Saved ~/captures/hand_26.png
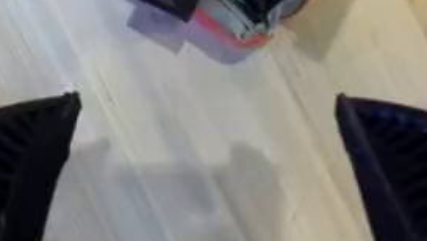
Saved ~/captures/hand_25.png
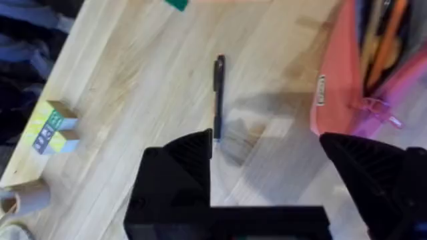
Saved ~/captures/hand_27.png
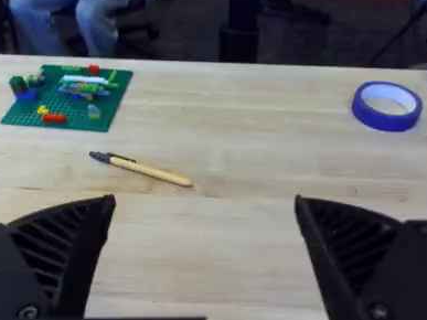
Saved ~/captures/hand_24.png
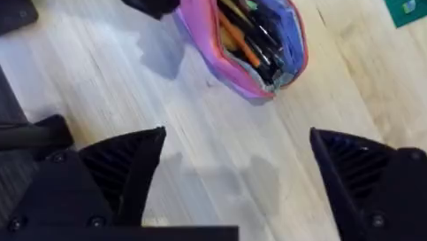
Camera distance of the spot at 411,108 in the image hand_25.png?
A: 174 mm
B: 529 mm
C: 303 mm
C
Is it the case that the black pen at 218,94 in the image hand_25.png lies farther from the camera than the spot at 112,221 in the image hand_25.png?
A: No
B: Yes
A
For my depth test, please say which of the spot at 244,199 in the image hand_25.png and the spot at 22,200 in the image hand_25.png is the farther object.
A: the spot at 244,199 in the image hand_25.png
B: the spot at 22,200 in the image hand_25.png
B
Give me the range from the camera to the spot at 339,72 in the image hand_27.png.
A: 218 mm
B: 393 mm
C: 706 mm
C
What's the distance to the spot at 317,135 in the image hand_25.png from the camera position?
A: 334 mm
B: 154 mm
A
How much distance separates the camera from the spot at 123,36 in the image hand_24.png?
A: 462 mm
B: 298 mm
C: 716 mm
A
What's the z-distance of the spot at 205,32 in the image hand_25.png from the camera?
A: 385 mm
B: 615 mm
A
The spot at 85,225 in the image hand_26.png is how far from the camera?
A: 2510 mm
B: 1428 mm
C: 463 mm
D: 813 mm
C
